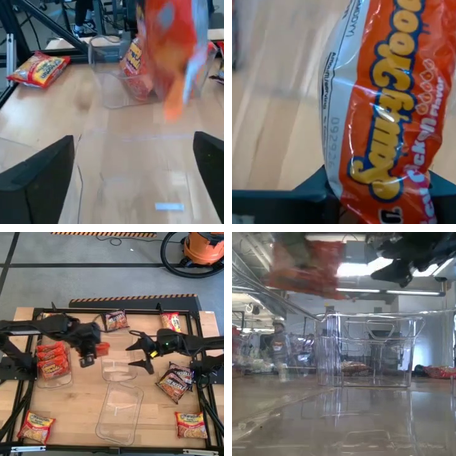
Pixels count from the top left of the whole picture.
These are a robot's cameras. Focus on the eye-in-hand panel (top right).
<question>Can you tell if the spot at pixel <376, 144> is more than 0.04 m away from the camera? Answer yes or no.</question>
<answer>Yes.</answer>
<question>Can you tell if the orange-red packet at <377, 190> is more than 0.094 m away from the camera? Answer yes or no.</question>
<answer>No.</answer>
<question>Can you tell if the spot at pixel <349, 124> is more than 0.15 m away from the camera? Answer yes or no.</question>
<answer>No.</answer>
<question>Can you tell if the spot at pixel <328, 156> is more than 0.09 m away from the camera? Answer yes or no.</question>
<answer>No.</answer>
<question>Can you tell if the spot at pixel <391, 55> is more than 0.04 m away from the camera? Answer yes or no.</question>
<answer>Yes.</answer>
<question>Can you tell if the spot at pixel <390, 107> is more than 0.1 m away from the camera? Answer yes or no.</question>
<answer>No.</answer>
